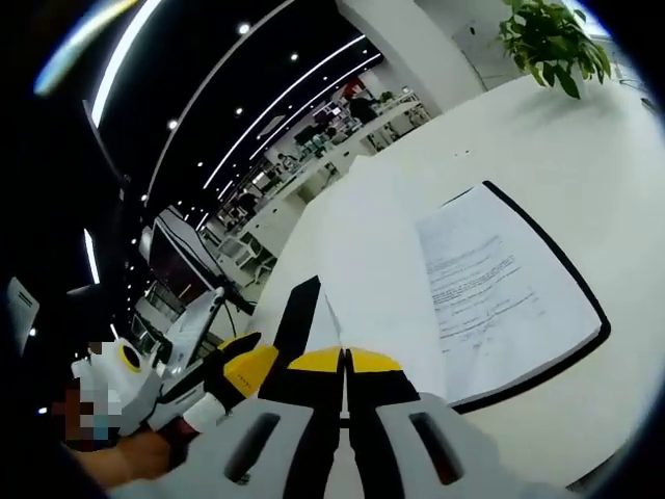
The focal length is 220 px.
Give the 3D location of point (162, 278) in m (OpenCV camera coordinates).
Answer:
(-0.614, 0.081, 0.566)

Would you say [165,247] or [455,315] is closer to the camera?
[455,315]

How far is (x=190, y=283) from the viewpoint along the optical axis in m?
0.486

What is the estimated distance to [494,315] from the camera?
6.46 inches

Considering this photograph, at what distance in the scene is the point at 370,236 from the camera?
1.495 ft

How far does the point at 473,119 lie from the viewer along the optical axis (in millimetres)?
540

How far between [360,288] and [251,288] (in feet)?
10.717

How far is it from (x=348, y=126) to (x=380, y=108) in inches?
36.01

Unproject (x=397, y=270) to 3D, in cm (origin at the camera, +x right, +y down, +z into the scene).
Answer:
(8.2, 2.4, 31.2)

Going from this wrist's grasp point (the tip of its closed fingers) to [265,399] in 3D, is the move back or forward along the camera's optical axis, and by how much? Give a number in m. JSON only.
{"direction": "back", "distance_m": 0.067}

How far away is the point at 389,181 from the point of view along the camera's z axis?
61.0 centimetres

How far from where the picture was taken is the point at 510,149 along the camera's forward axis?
312mm

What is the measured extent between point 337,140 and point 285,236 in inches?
82.81

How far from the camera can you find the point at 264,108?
4.055 m

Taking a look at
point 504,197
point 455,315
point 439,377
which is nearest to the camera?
point 439,377

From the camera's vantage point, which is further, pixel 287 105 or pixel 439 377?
pixel 287 105

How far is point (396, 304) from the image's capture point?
0.880ft

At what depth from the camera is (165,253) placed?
446 millimetres

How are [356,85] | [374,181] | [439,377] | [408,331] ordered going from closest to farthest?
1. [439,377]
2. [408,331]
3. [374,181]
4. [356,85]

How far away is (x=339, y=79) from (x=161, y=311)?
8006 millimetres

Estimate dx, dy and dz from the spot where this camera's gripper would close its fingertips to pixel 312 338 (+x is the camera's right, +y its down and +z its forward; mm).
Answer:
(-52, 77, 217)

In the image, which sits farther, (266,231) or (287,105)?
(287,105)

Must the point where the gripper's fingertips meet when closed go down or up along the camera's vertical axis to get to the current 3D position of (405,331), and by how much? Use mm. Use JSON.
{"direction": "down", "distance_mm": 24}

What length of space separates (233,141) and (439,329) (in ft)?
19.174

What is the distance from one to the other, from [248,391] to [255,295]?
119.07 inches

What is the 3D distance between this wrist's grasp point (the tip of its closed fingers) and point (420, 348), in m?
0.111

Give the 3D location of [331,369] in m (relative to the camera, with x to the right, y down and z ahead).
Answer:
(-0.004, 0.049, 0.084)
